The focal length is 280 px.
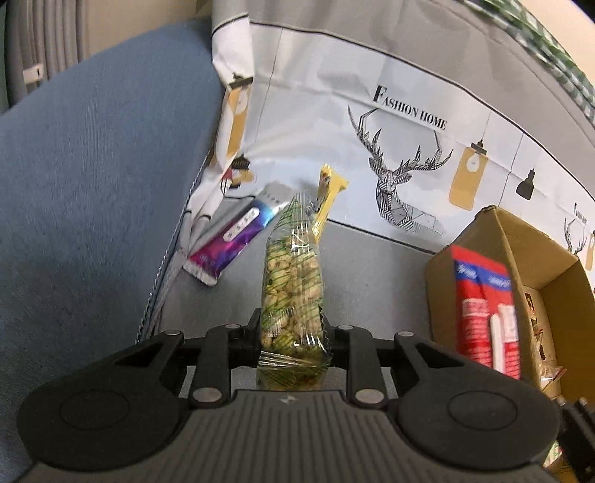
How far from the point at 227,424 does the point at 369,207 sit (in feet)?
1.181

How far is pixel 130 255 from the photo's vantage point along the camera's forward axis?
0.469 ft

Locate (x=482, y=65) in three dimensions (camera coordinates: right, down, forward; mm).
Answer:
(319, -304, 299)

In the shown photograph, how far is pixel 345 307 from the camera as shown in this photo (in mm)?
272

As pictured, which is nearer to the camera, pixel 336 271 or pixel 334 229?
pixel 336 271

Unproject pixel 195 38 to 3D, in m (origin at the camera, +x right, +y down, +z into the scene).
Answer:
(-0.121, -0.269, 0.264)

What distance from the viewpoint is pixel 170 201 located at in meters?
0.205

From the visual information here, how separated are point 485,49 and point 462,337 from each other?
47.4 centimetres

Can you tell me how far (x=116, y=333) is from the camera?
0.440ft

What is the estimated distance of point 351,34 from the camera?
0.989ft

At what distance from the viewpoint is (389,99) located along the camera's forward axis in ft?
1.188

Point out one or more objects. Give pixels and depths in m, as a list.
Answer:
- deer-print cloth (409, 148): 0.397 m
- grey sofa seat (372, 260): 0.317 m

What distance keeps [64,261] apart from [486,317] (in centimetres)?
21.0

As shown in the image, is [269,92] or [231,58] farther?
[269,92]

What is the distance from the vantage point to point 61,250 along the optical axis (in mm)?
96

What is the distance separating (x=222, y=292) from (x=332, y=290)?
0.361 feet

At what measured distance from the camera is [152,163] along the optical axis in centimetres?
16.4

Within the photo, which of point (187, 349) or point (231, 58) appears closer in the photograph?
point (187, 349)
